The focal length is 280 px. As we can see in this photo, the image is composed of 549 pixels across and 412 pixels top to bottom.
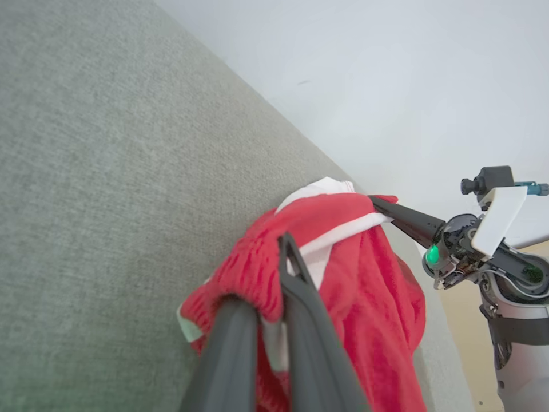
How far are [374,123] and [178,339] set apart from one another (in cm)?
57.4

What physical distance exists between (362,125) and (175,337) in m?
0.564

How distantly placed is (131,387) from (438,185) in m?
0.866

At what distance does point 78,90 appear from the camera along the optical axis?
0.385ft

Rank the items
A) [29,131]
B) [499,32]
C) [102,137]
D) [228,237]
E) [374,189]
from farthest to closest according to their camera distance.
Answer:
[374,189] > [499,32] > [228,237] > [102,137] > [29,131]

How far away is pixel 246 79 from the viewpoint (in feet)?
1.538

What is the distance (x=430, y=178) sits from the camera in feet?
2.485

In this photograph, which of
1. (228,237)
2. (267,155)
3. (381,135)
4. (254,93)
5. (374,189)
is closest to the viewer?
(228,237)

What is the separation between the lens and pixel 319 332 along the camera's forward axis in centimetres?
6.2

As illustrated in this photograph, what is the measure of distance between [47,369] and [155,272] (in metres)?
0.044

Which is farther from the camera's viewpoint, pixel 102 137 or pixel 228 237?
pixel 228 237

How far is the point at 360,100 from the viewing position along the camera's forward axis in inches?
20.86

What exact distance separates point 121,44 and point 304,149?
0.623 ft

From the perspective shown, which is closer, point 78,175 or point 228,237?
point 78,175

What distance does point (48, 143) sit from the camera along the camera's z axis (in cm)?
9.9

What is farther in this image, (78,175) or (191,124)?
(191,124)

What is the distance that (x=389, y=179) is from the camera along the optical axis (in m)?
0.749

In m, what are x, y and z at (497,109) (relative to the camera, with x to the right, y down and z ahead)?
(0.456, -0.197, 0.575)

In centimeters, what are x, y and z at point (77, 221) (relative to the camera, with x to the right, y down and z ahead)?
(-7.0, 0.6, 9.6)

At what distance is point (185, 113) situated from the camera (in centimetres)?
16.8

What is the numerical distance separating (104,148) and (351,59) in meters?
0.450

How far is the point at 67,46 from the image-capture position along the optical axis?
12.3 centimetres

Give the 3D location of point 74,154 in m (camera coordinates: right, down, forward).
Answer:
(-0.078, -0.020, 0.105)
